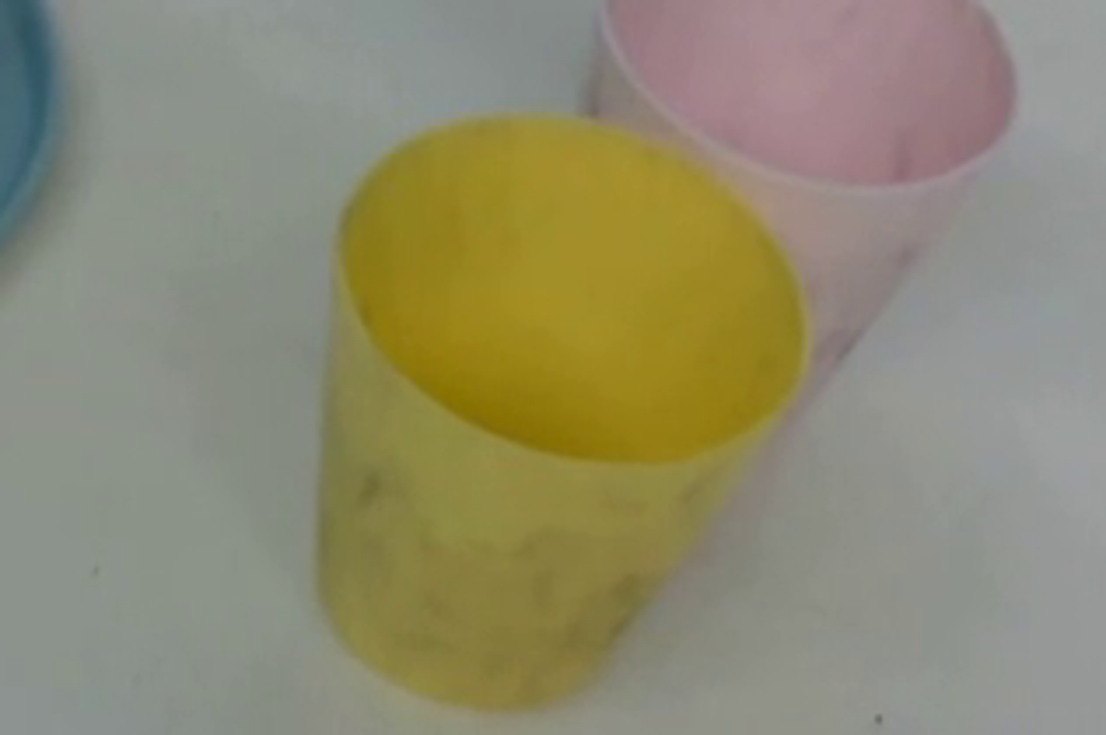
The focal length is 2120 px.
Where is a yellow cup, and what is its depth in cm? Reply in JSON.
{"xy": [565, 351], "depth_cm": 38.3}
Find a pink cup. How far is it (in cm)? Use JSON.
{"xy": [792, 47], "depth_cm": 41.7}
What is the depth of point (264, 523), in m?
0.402
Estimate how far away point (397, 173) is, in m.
0.342
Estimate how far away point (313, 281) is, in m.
0.442
